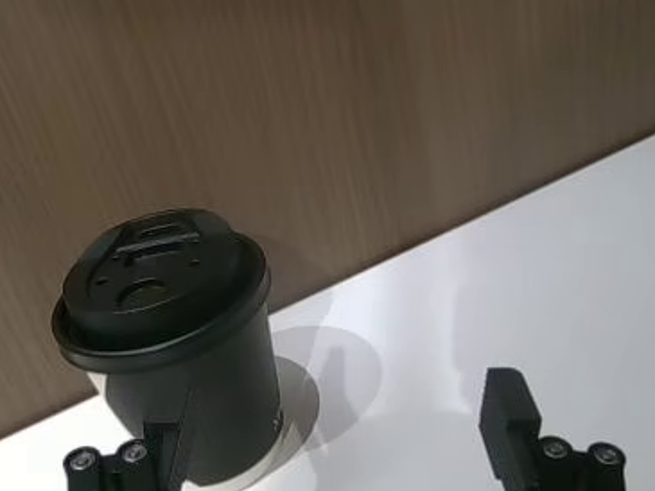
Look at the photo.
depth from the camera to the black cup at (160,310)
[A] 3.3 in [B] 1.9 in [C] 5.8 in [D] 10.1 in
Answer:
D
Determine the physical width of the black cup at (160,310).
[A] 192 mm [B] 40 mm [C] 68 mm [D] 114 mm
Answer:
D
